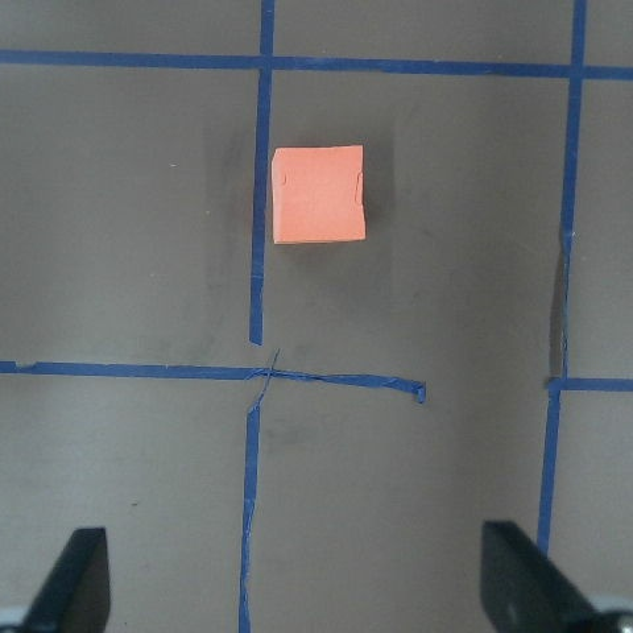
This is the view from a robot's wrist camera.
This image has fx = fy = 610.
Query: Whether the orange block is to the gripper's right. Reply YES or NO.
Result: YES
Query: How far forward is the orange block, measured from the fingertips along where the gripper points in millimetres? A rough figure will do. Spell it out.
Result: two hundred sixty-seven millimetres
